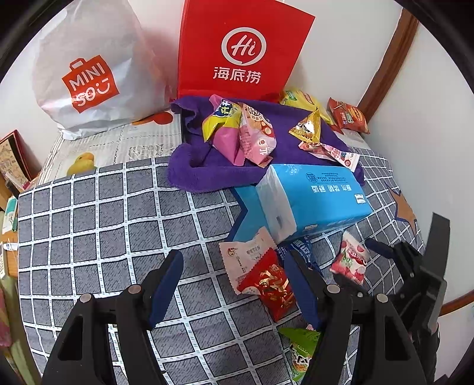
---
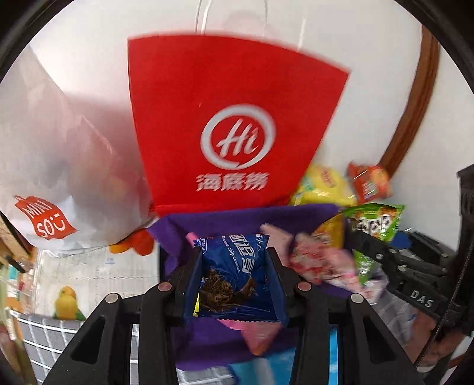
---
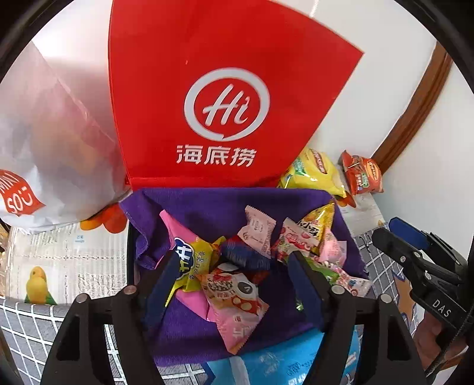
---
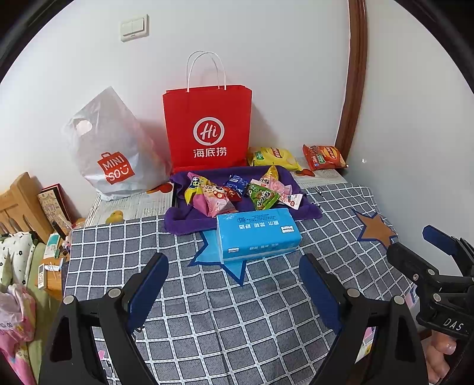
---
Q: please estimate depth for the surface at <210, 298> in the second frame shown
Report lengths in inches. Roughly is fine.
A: 4
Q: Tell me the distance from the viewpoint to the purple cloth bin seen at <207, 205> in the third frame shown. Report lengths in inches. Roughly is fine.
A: 10
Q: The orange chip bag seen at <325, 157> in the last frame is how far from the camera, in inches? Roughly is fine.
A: 25
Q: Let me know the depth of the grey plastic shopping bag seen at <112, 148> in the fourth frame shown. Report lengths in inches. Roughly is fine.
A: 14
